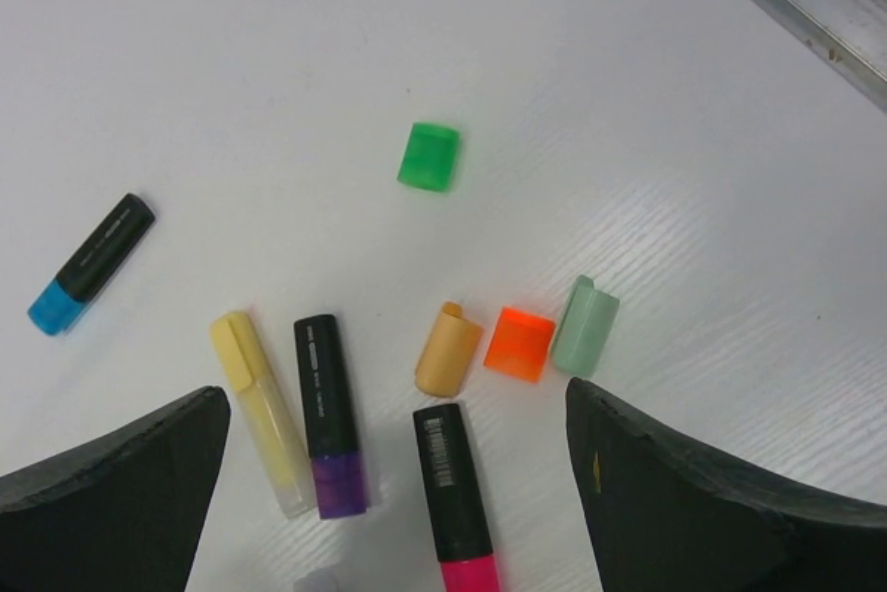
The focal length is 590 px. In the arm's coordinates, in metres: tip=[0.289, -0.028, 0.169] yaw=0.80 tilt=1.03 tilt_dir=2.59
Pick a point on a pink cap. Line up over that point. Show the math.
Pink cap: at (473, 589)
Going straight down, the gripper lands at: (509, 396)
Gap right in the picture ≈ -0.017 m
Gap up in the picture ≈ -0.089 m
Picture right, in the arm's axes = (cos(yaw), sin(yaw)) = (cos(0.80), sin(0.80)) = (0.697, 0.717)
Picture up, in the arm's axes = (-sin(yaw), cos(yaw)) = (-0.717, 0.697)
Move = gap right × picture right + gap up × picture up = -0.017 × (0.697, 0.717) + (-0.089) × (-0.717, 0.697) = (0.052, -0.074) m
New position = tip + move = (0.289, -0.028) + (0.052, -0.074) = (0.341, -0.102) m
Length of the move = √(0.052² + (-0.074)²) = 0.090 m
Lined up before the move (within 0.02 m)? 0.090 ≥ 0.02, so no
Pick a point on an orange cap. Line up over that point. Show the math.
Orange cap: at (519, 344)
Going straight down, the gripper lands at: (509, 396)
Gap right in the picture ≈ 0.008 m
Gap up in the picture ≈ 0.023 m
Picture right, in the arm's axes = (cos(yaw), sin(yaw)) = (cos(0.80), sin(0.80)) = (0.697, 0.717)
Picture up, in the arm's axes = (-sin(yaw), cos(yaw)) = (-0.717, 0.697)
Move = gap right × picture right + gap up × picture up = 0.008 × (0.697, 0.717) + 0.023 × (-0.717, 0.697) = (-0.011, 0.022) m
New position = tip + move = (0.289, -0.028) + (-0.011, 0.022) = (0.278, -0.006) m
Length of the move = √((-0.011)² + 0.022²) = 0.025 m
Lined up before the move (within 0.02 m)? 0.025 ≥ 0.02, so no
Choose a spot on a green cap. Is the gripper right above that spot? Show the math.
Green cap: at (427, 169)
Going straight down, the gripper lands at: (509, 396)
Gap right in the picture ≈ -0.034 m
Gap up in the picture ≈ 0.113 m
Picture right, in the arm's axes = (cos(yaw), sin(yaw)) = (cos(0.80), sin(0.80)) = (0.697, 0.717)
Picture up, in the arm's axes = (-sin(yaw), cos(yaw)) = (-0.717, 0.697)
Move = gap right × picture right + gap up × picture up = -0.034 × (0.697, 0.717) + 0.113 × (-0.717, 0.697) = (-0.105, 0.054) m
New position = tip + move = (0.289, -0.028) + (-0.105, 0.054) = (0.184, 0.026) m
Length of the move = √((-0.105)² + 0.054²) = 0.118 m
Lined up (within 0.02 m)? 0.118 ≥ 0.02, so no
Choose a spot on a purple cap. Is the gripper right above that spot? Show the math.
Purple cap: at (338, 475)
Going straight down, the gripper lands at: (509, 396)
Gap right in the picture ≈ -0.085 m
Gap up in the picture ≈ -0.038 m
Picture right, in the arm's axes = (cos(yaw), sin(yaw)) = (cos(0.80), sin(0.80)) = (0.697, 0.717)
Picture up, in the arm's axes = (-sin(yaw), cos(yaw)) = (-0.717, 0.697)
Move = gap right × picture right + gap up × picture up = -0.085 × (0.697, 0.717) + (-0.038) × (-0.717, 0.697) = (-0.032, -0.087) m
New position = tip + move = (0.289, -0.028) + (-0.032, -0.087) = (0.257, -0.115) m
Length of the move = √((-0.032)² + (-0.087)²) = 0.093 m
Lined up (within 0.02 m)? 0.093 ≥ 0.02, so no
